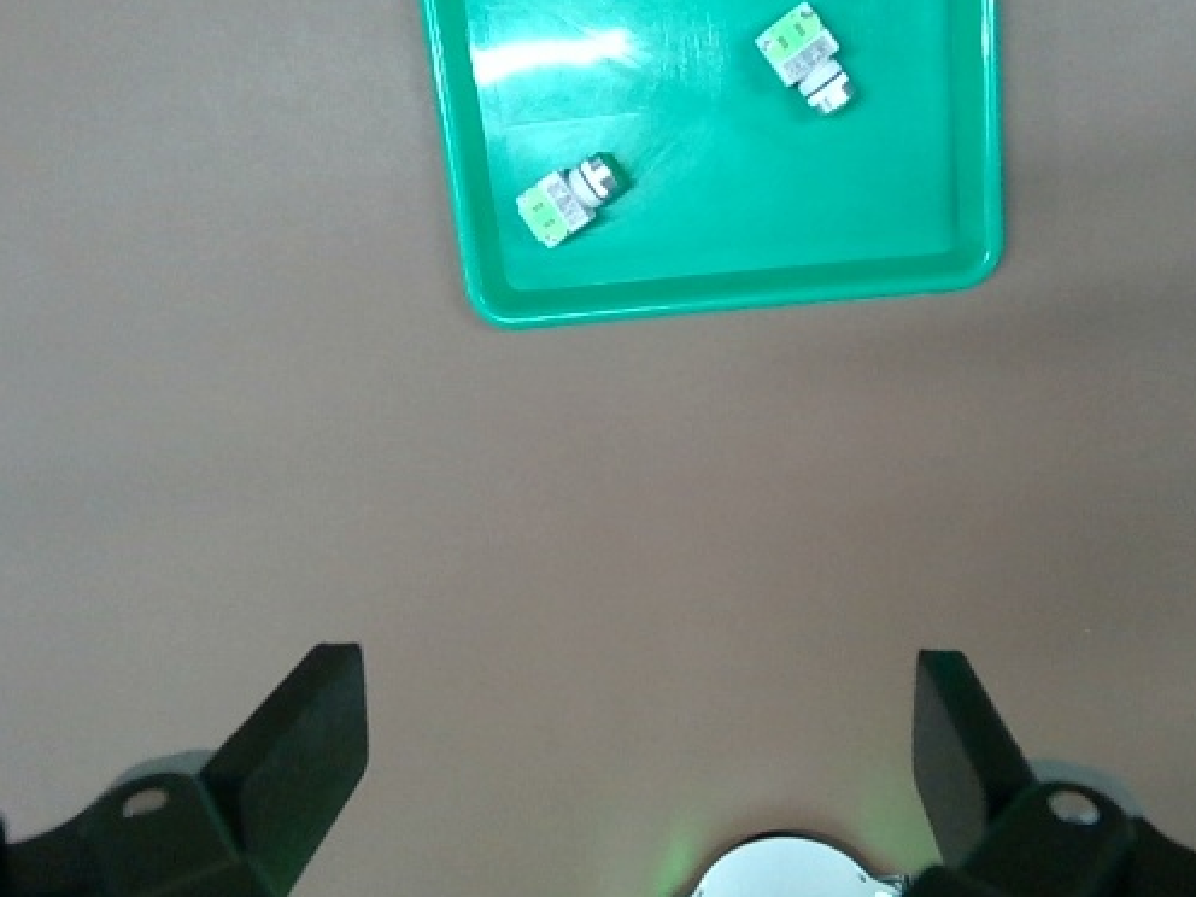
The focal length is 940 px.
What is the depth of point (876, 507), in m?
0.649
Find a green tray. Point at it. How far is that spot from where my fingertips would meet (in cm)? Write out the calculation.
Where the fingertips would meet: at (641, 706), depth ~ 16.4 cm
Green tray: at (591, 18), depth ~ 57.3 cm
Ahead = object depth - fingertip depth = 57.3 - 16.4 = 40.9 cm
Right of the fingertips ~ -5.6 cm
Down from the fingertips ~ -26.8 cm
Straight-line distance = sqrt(ahead**2 + right**2 + down**2) = sqrt(40.9**2 + (-5.6)**2 + (-26.8)**2) = 49.2 cm
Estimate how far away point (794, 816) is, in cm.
71.7
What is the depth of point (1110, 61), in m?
0.570
